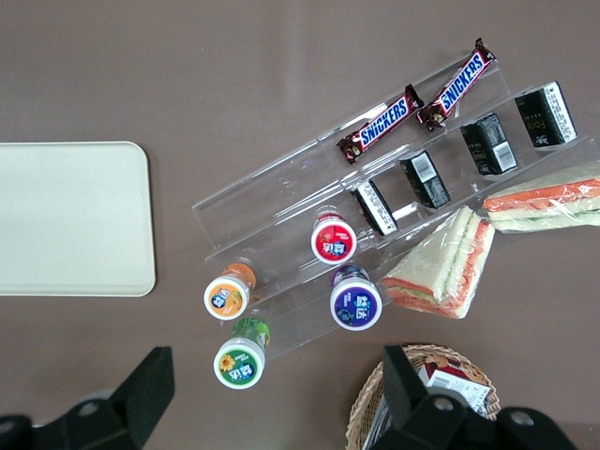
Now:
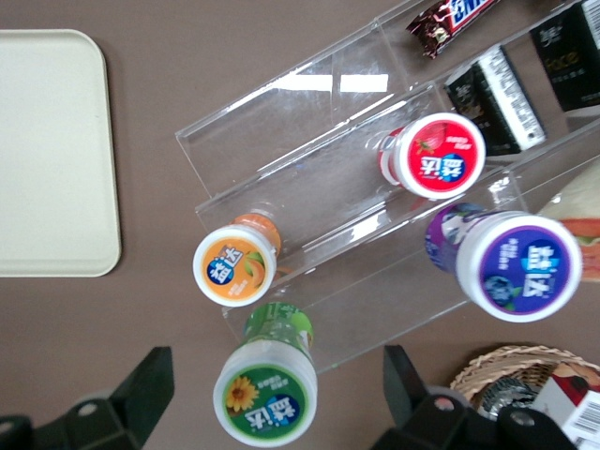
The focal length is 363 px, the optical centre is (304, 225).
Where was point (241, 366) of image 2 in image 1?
[227, 349]
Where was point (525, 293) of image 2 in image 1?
[356, 317]
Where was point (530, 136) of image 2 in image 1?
[388, 227]
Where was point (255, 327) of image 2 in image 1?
[237, 331]
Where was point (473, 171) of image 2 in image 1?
[350, 250]
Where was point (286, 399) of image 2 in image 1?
[248, 365]
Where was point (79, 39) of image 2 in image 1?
[131, 146]
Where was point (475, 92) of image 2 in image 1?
[359, 202]
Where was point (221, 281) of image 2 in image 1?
[219, 306]
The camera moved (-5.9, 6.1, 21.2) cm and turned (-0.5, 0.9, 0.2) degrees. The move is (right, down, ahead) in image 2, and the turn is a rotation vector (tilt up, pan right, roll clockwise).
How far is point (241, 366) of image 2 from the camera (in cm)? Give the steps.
Same point in image 1: (227, 349)
Lens distortion: small
Corrected for the turn = (227, 349) rotated by (0.5, -0.9, -0.2) degrees = (222, 346)
Shift in y = 346 - 366 = -20 px
Pixels from centre = 346 - 225 = 121 px
Depth = (focal length * move down - pixels from centre * move ahead) / shift = (363 * 6.1 - 121 * 21.2) / (-20) = (2214.3 - 2565.2) / (-20) = -350.9 / (-20) = 17.5 cm
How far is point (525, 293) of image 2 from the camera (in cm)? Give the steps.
Same point in image 1: (356, 317)
Lens distortion: small
Corrected for the turn = (356, 317) rotated by (0.5, -0.9, -0.2) degrees = (350, 313)
Shift in x = 350 - 525 = -175 px
Pixels from centre = 350 - 304 = 46 px
Depth = (focal length * move right - pixels from centre * move ahead) / shift = (363 * (-5.9) - 46 * 21.2) / (-175) = (-2141.7 - 975.2) / (-175) = -3116.9 / (-175) = 17.8 cm
